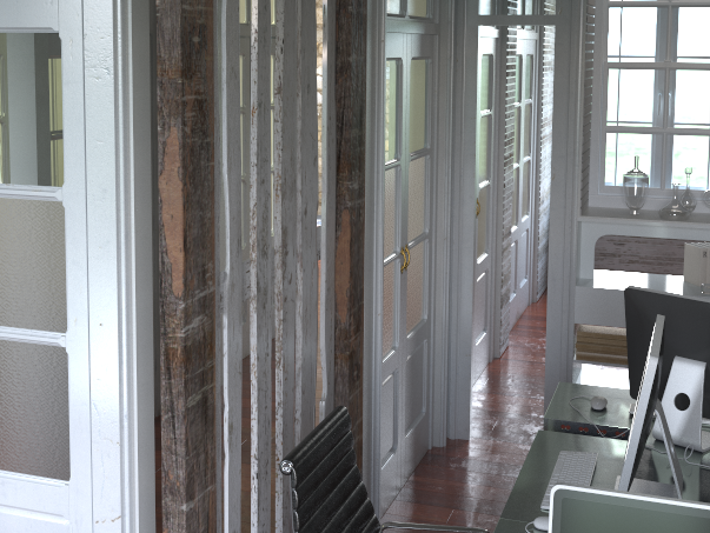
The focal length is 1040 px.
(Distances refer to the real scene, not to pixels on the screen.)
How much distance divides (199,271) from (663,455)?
5.51 ft

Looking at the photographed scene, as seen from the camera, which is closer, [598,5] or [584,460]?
[584,460]

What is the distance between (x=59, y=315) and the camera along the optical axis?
3.07 m

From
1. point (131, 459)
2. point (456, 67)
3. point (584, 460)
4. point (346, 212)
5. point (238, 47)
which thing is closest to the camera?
point (238, 47)

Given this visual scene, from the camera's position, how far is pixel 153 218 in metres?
5.58

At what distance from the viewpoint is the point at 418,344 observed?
16.6 feet

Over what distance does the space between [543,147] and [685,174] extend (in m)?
3.02

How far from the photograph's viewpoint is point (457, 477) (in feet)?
16.6

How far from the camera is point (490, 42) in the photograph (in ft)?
20.4

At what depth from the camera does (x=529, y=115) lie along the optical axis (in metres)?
7.91

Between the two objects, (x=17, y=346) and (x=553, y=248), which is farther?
(x=553, y=248)

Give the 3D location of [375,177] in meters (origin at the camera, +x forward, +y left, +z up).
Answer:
(4.03, -0.08, 0.35)

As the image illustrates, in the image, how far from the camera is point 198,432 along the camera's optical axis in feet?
8.98

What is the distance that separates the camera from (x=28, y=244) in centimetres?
305

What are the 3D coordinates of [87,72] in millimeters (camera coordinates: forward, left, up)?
(2852, 744, 539)

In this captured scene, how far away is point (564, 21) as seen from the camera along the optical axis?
4946mm

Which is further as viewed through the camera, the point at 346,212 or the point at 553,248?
the point at 553,248

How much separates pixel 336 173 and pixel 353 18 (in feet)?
1.84

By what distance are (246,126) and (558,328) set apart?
247cm

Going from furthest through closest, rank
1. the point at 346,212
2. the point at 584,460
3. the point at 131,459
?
the point at 346,212, the point at 584,460, the point at 131,459

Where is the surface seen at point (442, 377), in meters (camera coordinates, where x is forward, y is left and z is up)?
(5.36, -0.44, -0.55)

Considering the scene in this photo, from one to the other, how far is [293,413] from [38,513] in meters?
0.85

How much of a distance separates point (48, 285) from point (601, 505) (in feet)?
5.81
